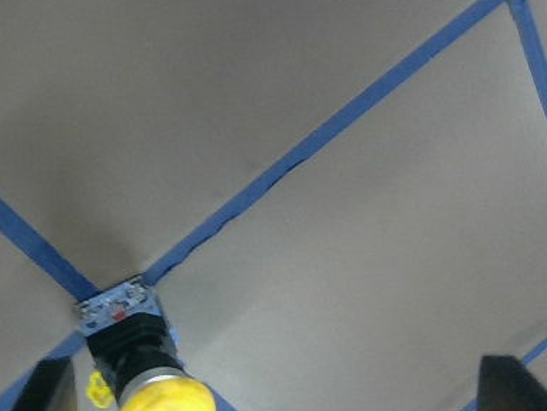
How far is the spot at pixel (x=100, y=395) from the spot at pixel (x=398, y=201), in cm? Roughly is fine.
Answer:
Straight line: 17 centimeters.
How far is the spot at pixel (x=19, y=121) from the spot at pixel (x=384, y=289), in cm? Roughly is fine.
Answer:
Straight line: 21 centimeters.
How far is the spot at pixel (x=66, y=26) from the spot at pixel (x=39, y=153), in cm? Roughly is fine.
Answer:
Straight line: 5 centimeters.
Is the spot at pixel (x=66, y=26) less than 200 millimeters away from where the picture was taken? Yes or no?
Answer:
no
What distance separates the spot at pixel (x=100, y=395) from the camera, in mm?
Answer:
The camera is 297 millimeters from the spot at pixel (x=100, y=395).
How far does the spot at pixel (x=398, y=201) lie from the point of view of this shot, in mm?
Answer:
Roughly 341 millimeters from the viewpoint.
